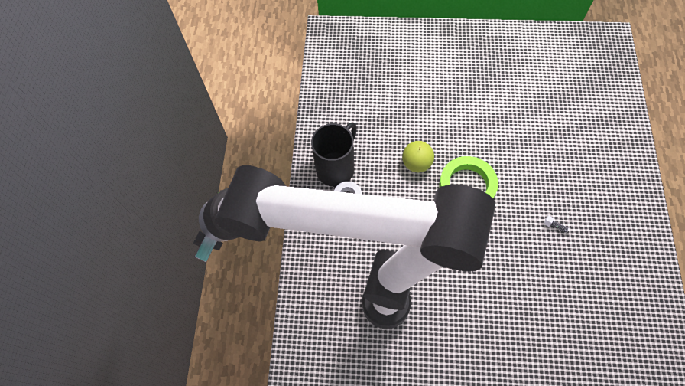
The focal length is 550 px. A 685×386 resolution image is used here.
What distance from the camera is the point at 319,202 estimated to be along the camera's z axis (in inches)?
24.65

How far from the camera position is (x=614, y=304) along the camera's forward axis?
39.03 inches

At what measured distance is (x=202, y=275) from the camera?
64.93 inches

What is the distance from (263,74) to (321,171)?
1023mm

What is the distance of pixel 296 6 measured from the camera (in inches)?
82.89

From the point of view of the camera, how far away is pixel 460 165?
42.98 inches

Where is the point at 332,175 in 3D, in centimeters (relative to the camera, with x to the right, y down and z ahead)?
(-2.0, -3.3, 106.2)

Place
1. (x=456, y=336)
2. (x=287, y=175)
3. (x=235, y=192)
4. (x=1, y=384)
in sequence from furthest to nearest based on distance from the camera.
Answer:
(x=287, y=175), (x=456, y=336), (x=1, y=384), (x=235, y=192)

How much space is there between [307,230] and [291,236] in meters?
0.430

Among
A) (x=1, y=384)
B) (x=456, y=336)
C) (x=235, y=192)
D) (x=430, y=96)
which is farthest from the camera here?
(x=430, y=96)

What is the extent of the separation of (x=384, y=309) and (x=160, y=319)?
2.185 ft

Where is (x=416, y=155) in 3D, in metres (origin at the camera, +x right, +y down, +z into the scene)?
(0.144, -0.072, 1.067)

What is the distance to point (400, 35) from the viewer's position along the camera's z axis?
126.1 cm

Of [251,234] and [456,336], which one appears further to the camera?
[456,336]

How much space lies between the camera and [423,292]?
39.83 inches

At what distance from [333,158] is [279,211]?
50.2 centimetres

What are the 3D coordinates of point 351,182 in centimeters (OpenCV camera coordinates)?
(1.7, -2.1, 108.9)

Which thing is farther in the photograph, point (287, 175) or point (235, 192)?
point (287, 175)

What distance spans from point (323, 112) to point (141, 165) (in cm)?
40.9

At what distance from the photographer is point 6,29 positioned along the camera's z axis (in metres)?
0.739

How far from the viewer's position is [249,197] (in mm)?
650

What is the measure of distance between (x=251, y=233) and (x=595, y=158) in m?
0.777
